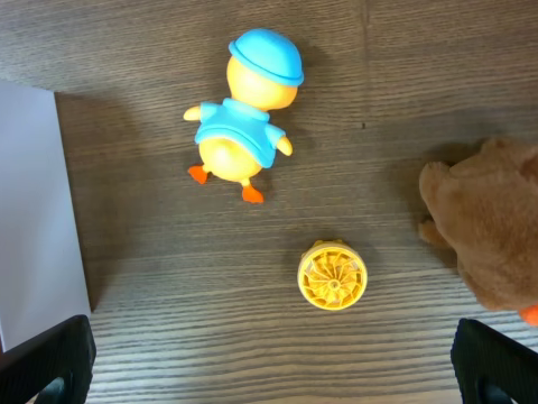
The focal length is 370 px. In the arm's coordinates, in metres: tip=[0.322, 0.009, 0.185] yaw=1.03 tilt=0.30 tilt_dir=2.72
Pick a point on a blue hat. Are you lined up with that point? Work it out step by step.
Blue hat: pixel (262, 49)
Where the gripper would land: (286, 212)
Error right in the image ~ -0.015 m
Error up in the image ~ 0.112 m
Image right, in the arm's axes = (cos(yaw), sin(yaw)) = (cos(1.03), sin(1.03)) = (0.515, 0.857)
Image up, in the arm's axes = (-sin(yaw), cos(yaw)) = (-0.857, 0.515)
Move = error right * image right + error up * image up = -0.015 * (0.515, 0.857) + 0.112 * (-0.857, 0.515) = (-0.104, 0.045) m
Target = tip + move = (0.322, 0.009) + (-0.104, 0.045) = (0.218, 0.054) m
Length of the move = sqrt((-0.104)**2 + 0.045**2) = 0.113 m
Lined up (within 0.02 m)? 0.113 >= 0.02, so no
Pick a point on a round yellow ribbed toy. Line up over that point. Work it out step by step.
Round yellow ribbed toy: pixel (332, 268)
Where the gripper would land: (286, 212)
Error right in the image ~ 0.035 m
Error up in the image ~ -0.036 m
Image right, in the arm's axes = (cos(yaw), sin(yaw)) = (cos(1.03), sin(1.03)) = (0.515, 0.857)
Image up, in the arm's axes = (-sin(yaw), cos(yaw)) = (-0.857, 0.515)
Move = error right * image right + error up * image up = 0.035 * (0.515, 0.857) + (-0.036) * (-0.857, 0.515) = (0.049, 0.011) m
Target = tip + move = (0.322, 0.009) + (0.049, 0.011) = (0.371, 0.020) m
Length of the move = sqrt(0.049**2 + 0.011**2) = 0.050 m
Lined up already (within 0.02 m)? 0.050 >= 0.02, so no
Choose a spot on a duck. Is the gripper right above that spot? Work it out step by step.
Duck: pixel (240, 140)
Where the gripper would land: (286, 212)
Error right in the image ~ -0.030 m
Error up in the image ~ 0.056 m
Image right, in the arm's axes = (cos(yaw), sin(yaw)) = (cos(1.03), sin(1.03)) = (0.515, 0.857)
Image up, in the arm's axes = (-sin(yaw), cos(yaw)) = (-0.857, 0.515)
Move = error right * image right + error up * image up = -0.030 * (0.515, 0.857) + 0.056 * (-0.857, 0.515) = (-0.063, 0.003) m
Target = tip + move = (0.322, 0.009) + (-0.063, 0.003) = (0.259, 0.012) m
Length of the move = sqrt((-0.063)**2 + 0.003**2) = 0.063 m
Lined up (within 0.02 m)? 0.063 >= 0.02, so no
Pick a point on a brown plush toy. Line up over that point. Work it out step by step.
Brown plush toy: pixel (507, 200)
Where the gripper would land: (286, 212)
Error right in the image ~ 0.124 m
Error up in the image ~ 0.022 m
Image right, in the arm's axes = (cos(yaw), sin(yaw)) = (cos(1.03), sin(1.03)) = (0.515, 0.857)
Image up, in the arm's axes = (-sin(yaw), cos(yaw)) = (-0.857, 0.515)
Move = error right * image right + error up * image up = 0.124 * (0.515, 0.857) + 0.022 * (-0.857, 0.515) = (0.045, 0.118) m
Target = tip + move = (0.322, 0.009) + (0.045, 0.118) = (0.367, 0.127) m
Length of the move = sqrt(0.045**2 + 0.118**2) = 0.126 m
Lined up already (within 0.02 m)? 0.126 >= 0.02, so no
